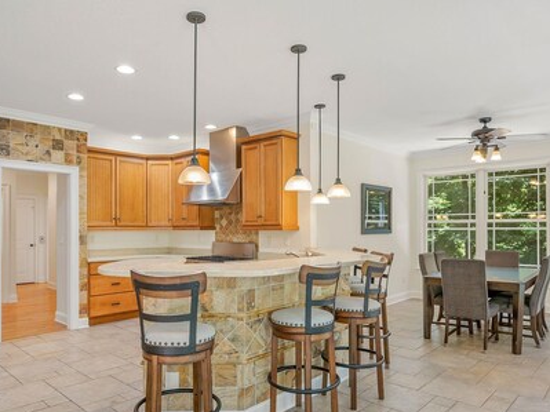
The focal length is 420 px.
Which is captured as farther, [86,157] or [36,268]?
[36,268]

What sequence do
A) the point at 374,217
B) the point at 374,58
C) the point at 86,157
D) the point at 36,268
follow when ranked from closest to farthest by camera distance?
1. the point at 374,58
2. the point at 86,157
3. the point at 374,217
4. the point at 36,268

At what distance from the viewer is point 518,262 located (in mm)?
6091

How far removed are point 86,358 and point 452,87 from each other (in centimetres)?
452

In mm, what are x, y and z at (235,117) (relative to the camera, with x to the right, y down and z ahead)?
(-513, -1097, 5324)

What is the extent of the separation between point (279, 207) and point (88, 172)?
2750 millimetres

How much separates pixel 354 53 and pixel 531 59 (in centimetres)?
149

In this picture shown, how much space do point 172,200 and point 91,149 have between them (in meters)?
1.41

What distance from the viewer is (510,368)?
393 centimetres

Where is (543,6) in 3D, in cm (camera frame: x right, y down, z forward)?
(168, -124, 279)

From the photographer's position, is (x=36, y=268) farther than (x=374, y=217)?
Yes

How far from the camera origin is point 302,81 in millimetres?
4059

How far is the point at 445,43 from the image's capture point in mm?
3275

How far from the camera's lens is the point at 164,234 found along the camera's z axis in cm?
722

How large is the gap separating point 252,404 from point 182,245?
4605 millimetres

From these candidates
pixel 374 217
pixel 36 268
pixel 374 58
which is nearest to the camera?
pixel 374 58

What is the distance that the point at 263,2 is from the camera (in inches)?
104

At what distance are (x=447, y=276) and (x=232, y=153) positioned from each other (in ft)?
9.84

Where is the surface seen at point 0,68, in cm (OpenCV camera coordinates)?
(-236, -118, 357)

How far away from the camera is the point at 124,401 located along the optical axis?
10.1ft

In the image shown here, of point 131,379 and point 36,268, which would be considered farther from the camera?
point 36,268

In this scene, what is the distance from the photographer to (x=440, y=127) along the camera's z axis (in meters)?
5.86

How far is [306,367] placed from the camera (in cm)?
256
